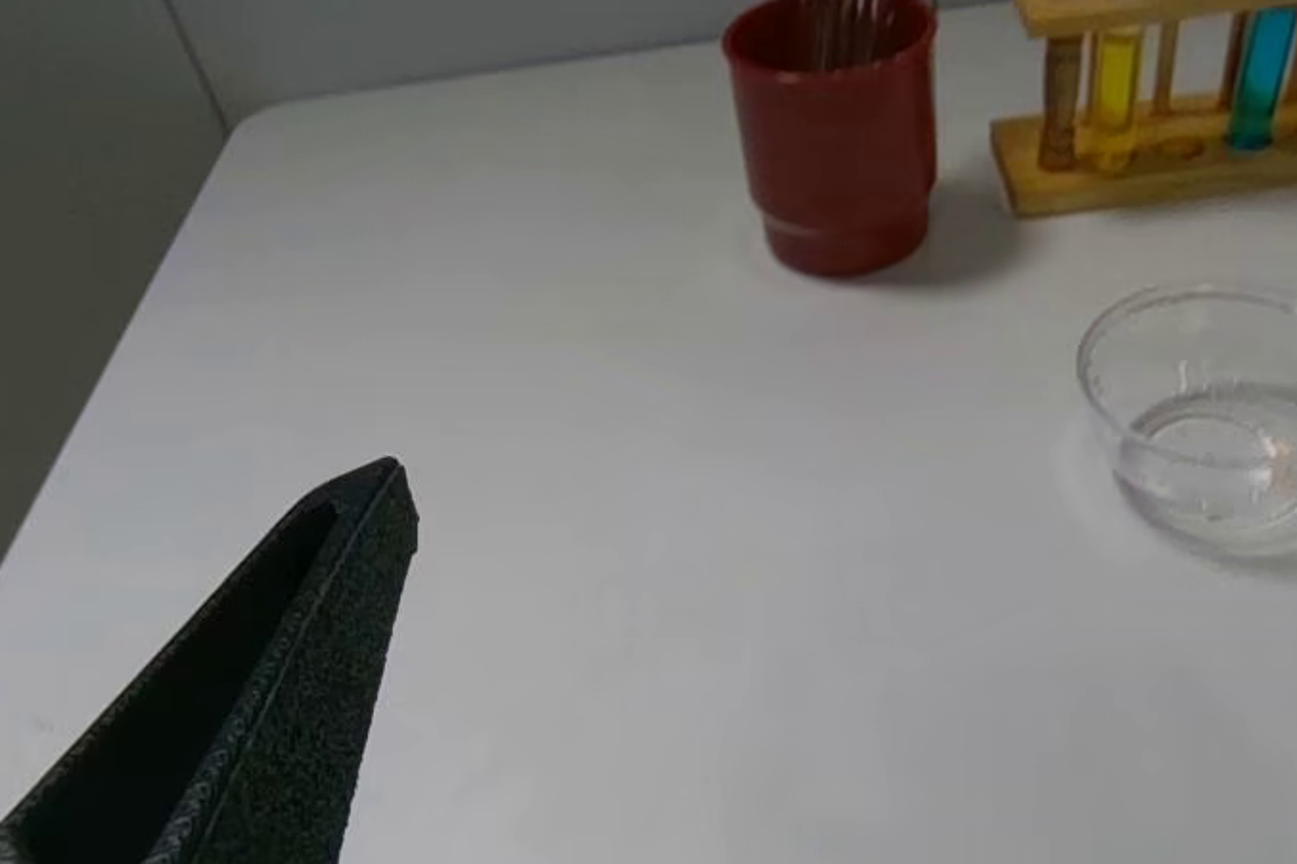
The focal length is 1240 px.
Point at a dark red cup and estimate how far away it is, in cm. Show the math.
Position in the image: (834, 125)
Opposite edges: (740, 133), (933, 133)
Apparent size = 933 - 740 = 193 px
Real size ~ 7.3 cm
Depth = focal length * real size / apparent size = 1240 * 7.3 / 193 = 46.9 cm
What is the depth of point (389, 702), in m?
0.371
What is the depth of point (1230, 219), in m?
0.500
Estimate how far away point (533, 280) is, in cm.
53.2
